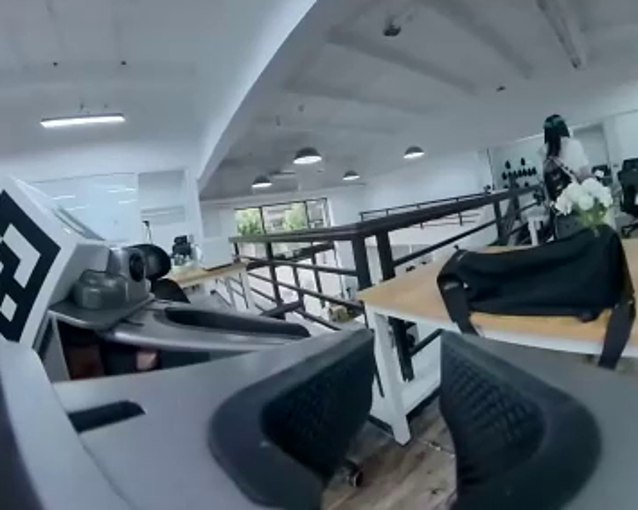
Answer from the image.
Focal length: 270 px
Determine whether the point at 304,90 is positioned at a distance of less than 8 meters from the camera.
yes
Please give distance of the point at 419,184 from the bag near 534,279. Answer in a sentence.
That's roughly 6.15 meters.
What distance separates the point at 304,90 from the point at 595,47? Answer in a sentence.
It's about 5.60 meters.
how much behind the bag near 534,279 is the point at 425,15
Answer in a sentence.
The point at 425,15 is farther by 2.05 meters.
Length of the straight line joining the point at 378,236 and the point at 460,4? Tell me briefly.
About 3.51 meters, straight-line.
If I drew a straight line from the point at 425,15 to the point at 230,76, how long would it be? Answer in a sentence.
I get 2.64 meters.
